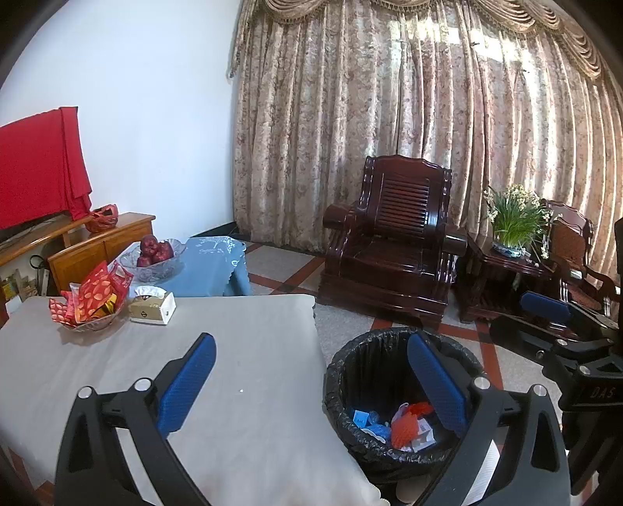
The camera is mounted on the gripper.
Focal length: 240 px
(1) what depth is the spot at pixel x=398, y=116 at
Solution: 1.60 meters
(2) Looking at this photo, is the spot at pixel x=129, y=136 or the spot at pixel x=293, y=387 farther from where the picture was taken?
Solution: The spot at pixel x=129, y=136
(3) Tell me the distance from the camera to the spot at pixel x=138, y=312.
Solution: 0.49 meters
(4) Is the spot at pixel x=224, y=127 or the spot at pixel x=162, y=112 the nearer one?
Solution: The spot at pixel x=162, y=112
(5) What is the distance between the camera and the spot at pixel x=487, y=343?
Solution: 1.12 meters
